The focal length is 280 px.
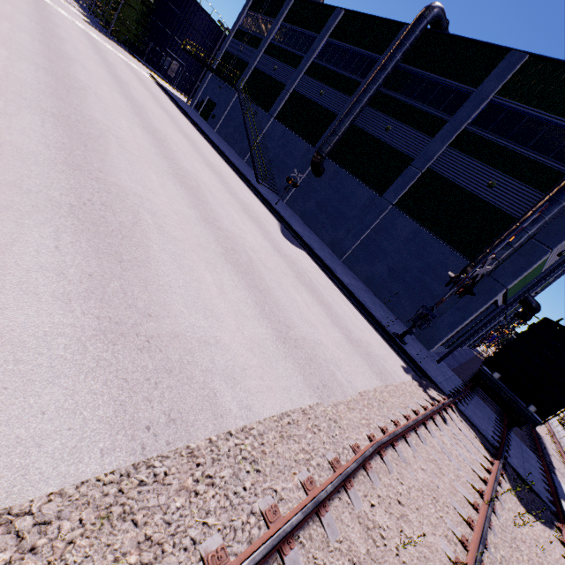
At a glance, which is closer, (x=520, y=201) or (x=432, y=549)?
(x=432, y=549)

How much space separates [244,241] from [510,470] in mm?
12098

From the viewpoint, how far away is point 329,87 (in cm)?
2359

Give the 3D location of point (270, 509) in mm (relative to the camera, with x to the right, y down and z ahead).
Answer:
(-134, 2549, 3168)

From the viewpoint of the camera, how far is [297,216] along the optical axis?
75.2ft

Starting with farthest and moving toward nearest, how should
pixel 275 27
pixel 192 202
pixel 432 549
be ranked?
pixel 275 27 → pixel 192 202 → pixel 432 549

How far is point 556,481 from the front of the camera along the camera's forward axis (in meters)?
12.1

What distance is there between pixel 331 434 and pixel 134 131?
13.6m

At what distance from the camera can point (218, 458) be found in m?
3.39

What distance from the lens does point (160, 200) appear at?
827cm

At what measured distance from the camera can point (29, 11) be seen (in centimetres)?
1716

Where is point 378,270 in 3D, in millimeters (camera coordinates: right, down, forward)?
(6251, -778, 18438)

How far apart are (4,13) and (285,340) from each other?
784 inches

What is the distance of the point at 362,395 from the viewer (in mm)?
7141

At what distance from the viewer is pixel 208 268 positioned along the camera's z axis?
702 cm

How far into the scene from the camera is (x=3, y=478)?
221 centimetres

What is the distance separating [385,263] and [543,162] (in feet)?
29.5

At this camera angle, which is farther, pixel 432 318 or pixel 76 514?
pixel 432 318

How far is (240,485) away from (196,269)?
4.52m

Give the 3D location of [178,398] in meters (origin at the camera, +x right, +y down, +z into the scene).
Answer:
(-1.37, 1.54, 3.74)

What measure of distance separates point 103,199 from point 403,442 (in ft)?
28.5

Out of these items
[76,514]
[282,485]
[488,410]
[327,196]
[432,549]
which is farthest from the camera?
[327,196]

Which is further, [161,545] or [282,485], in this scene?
[282,485]
